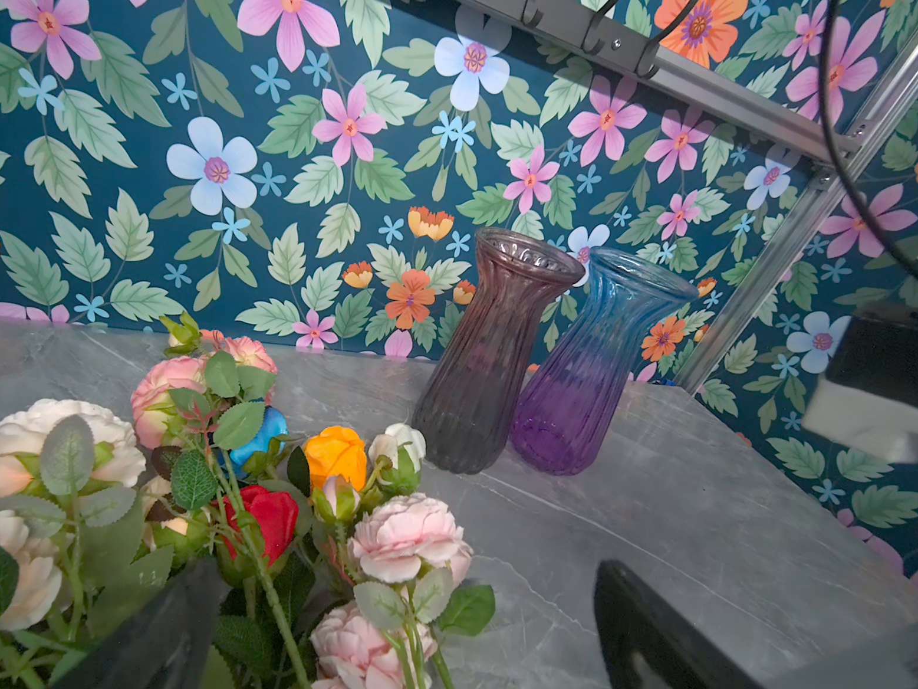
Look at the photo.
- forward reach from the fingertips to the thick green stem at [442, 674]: 7.8 centimeters.
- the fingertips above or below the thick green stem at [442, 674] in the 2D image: Above.
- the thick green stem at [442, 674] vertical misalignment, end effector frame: Down by 19.1 centimeters.
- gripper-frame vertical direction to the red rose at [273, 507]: Down.
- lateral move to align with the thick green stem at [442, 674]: Right by 2.2 centimeters.
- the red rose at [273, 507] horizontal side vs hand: Left.
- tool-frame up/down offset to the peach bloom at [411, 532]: Down by 9.5 centimeters.
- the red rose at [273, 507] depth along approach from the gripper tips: 14.6 centimeters.
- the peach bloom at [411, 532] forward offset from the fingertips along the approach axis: 9.8 centimeters.
